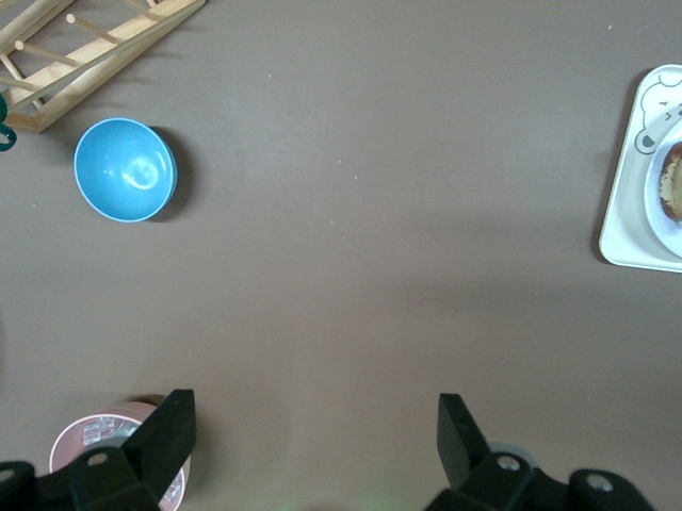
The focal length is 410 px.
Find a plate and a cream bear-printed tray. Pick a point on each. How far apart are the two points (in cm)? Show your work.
Plate: at (666, 229), depth: about 54.8 cm
Cream bear-printed tray: at (629, 242), depth: about 58.3 cm
Gap in the image plane: about 3.0 cm
Depth gap = 58.3 - 54.8 = 3.5 cm
Total distance = sqrt(gap in the image plane^2 + depth gap^2) = sqrt(3.0^2 + 3.5^2) = 4.6 cm
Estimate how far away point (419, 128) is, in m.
0.57
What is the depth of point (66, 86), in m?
0.57
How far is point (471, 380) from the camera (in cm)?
63.5
